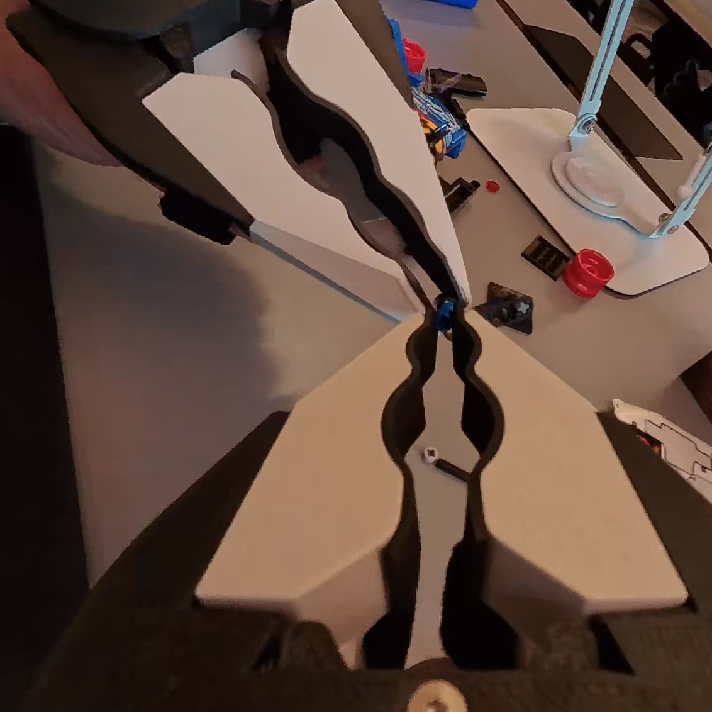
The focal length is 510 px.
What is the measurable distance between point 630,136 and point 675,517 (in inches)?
23.75

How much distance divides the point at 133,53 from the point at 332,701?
0.16 metres

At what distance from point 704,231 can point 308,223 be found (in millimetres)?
484

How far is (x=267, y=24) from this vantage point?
16.3 cm

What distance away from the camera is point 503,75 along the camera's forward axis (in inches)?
20.58

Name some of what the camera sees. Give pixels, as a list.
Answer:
- blue pin [443, 317]

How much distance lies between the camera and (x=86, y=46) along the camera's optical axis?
0.14 metres

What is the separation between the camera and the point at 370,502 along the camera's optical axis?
0.251 ft

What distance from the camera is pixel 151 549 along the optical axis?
7.5 centimetres

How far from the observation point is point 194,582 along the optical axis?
6.9cm

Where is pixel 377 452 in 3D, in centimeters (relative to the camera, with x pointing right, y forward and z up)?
(0.5, 8.5, -1.6)

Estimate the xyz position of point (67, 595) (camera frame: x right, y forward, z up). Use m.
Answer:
(-0.087, 0.178, -0.076)

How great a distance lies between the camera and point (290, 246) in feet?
0.50

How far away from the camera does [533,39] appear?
2.024 feet
